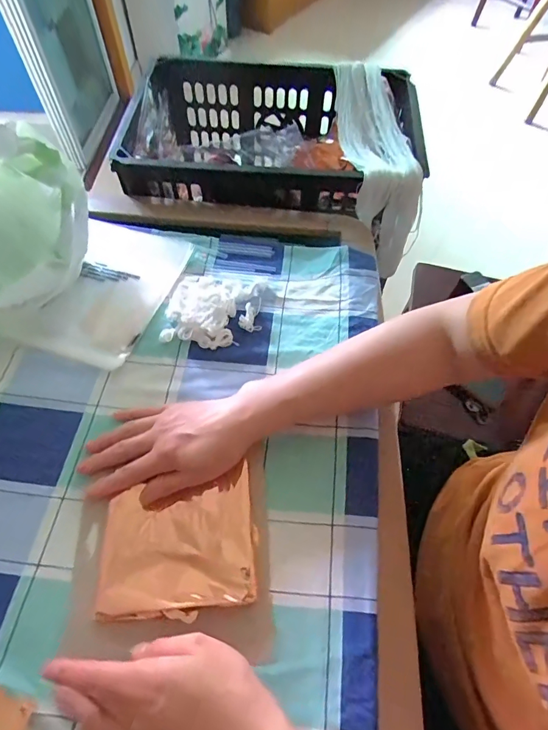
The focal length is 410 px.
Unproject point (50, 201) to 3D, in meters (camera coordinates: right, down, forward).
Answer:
(-0.296, -0.217, 0.538)

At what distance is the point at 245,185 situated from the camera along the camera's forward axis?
1.944 feet

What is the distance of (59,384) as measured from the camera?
42.6 centimetres

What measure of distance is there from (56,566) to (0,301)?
0.914 ft

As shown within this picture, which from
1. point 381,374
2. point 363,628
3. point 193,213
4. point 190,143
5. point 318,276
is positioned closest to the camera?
point 363,628

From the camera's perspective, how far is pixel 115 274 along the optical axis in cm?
50.8

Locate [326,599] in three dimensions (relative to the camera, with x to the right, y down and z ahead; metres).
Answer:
(0.043, 0.191, 0.330)

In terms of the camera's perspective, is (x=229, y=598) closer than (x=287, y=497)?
Yes

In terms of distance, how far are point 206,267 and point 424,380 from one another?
30.8 cm

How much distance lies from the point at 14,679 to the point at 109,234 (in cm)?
47.9

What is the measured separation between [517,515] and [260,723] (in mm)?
211

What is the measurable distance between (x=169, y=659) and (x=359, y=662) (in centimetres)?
14.3

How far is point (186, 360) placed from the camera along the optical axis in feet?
1.464

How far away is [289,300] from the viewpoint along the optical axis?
491 mm

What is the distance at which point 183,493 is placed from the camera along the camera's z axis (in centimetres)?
36.4

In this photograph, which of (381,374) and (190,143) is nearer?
(381,374)

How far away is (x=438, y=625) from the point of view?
0.394m

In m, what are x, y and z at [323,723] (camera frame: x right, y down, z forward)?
(0.035, 0.254, 0.287)

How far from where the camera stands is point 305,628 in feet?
1.051

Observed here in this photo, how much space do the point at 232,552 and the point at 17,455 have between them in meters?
0.228

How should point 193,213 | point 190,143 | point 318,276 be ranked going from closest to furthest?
point 318,276, point 193,213, point 190,143

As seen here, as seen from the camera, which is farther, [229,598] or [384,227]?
[384,227]

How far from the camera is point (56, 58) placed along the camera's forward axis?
1.666 m
